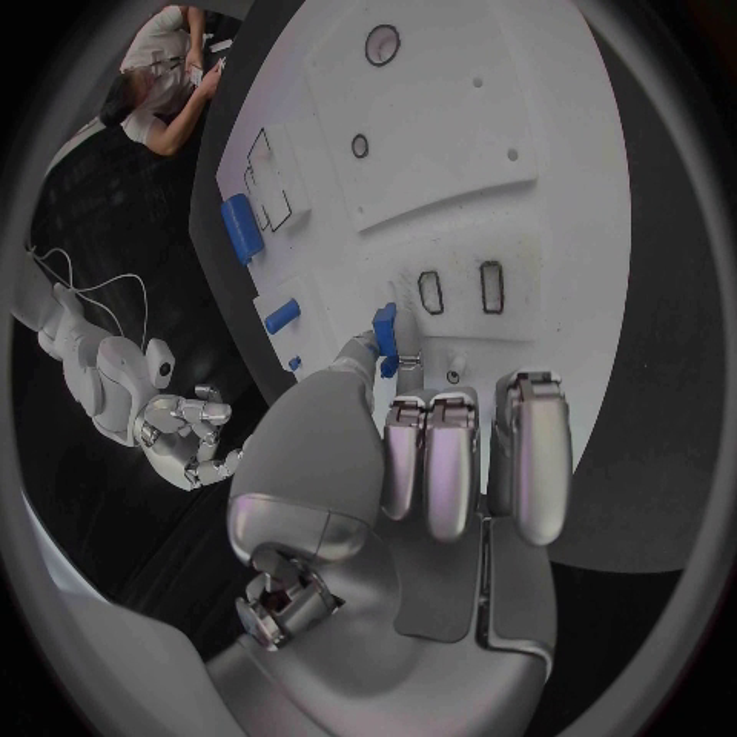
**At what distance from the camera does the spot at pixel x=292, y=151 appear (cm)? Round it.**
Approximately 13 cm.

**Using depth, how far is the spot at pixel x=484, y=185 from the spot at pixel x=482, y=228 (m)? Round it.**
Approximately 0.02 m.

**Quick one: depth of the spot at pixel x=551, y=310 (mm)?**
Approximately 87 mm.

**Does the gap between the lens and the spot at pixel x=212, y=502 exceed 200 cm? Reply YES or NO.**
NO.

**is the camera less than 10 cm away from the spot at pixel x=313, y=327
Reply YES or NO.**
NO.

